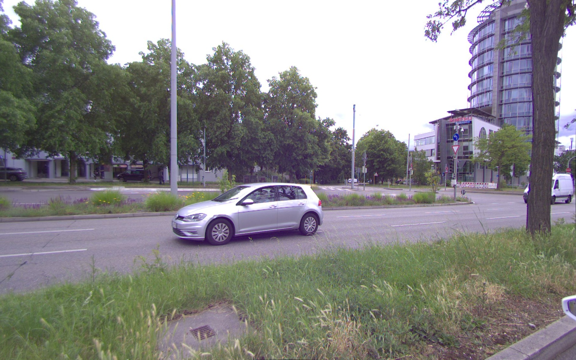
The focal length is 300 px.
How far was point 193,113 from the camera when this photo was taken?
30.1 meters

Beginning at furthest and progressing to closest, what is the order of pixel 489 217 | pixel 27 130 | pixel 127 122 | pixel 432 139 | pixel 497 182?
pixel 432 139, pixel 497 182, pixel 127 122, pixel 27 130, pixel 489 217

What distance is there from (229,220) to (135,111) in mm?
26859

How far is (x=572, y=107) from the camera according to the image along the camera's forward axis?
1291cm

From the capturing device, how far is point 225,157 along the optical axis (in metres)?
33.5

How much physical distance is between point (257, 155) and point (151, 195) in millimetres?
21205

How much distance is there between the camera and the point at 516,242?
17.0 feet

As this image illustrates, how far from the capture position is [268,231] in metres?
8.37

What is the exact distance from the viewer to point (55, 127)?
23.3m

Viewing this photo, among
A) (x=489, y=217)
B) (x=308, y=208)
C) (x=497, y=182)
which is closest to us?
(x=308, y=208)

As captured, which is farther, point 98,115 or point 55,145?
point 98,115

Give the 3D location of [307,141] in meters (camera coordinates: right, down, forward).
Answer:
(1.91, -4.45, 33.49)

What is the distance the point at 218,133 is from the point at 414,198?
20424 mm

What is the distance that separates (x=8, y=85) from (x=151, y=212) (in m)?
17.2

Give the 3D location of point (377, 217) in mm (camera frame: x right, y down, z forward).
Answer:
(3650, 1408, 12393)

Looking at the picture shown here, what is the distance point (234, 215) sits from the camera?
717 cm

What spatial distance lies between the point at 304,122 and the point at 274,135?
4.10 metres

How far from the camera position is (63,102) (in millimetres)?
23484

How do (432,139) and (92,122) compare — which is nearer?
(92,122)

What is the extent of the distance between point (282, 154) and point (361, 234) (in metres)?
28.3

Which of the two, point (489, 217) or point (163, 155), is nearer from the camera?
point (489, 217)

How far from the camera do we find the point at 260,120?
1232 inches

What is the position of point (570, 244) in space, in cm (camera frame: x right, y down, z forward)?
(541, 115, 571)
